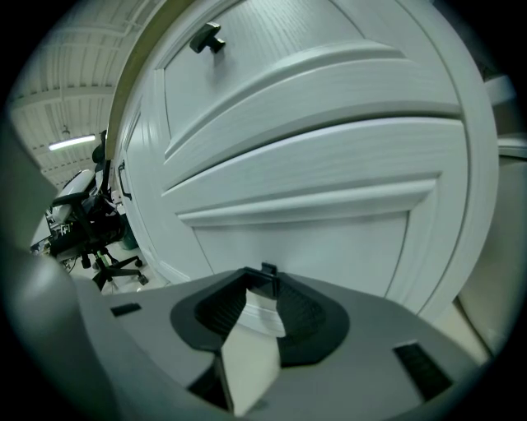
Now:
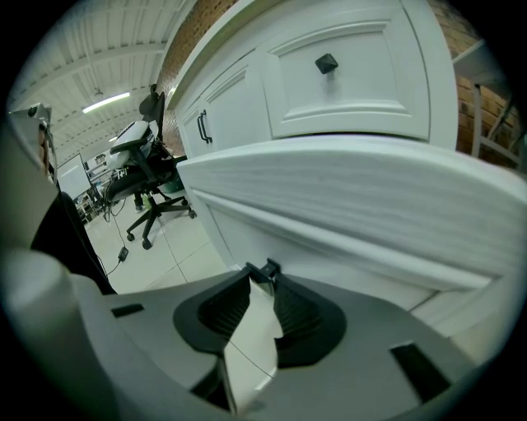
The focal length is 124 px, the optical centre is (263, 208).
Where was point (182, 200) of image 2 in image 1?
[135, 260]
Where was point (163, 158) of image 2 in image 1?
[107, 213]
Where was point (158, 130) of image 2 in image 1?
[102, 182]
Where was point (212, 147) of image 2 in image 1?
[134, 204]
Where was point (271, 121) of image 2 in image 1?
[157, 166]
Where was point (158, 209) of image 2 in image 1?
[108, 272]
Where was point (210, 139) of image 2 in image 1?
[130, 195]
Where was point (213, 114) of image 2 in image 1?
[128, 164]
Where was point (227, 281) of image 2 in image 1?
on the gripper
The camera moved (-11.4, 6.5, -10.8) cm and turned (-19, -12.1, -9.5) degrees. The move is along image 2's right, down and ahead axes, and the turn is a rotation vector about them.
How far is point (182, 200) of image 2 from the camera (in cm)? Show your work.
Match in image 1: (135, 260)
Lens distortion: too large to triangulate
Estimated depth ~ 113.8 cm
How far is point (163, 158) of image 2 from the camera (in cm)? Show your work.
Match in image 1: (107, 213)
Lens distortion: too large to triangulate
Estimated depth ~ 70.6 cm
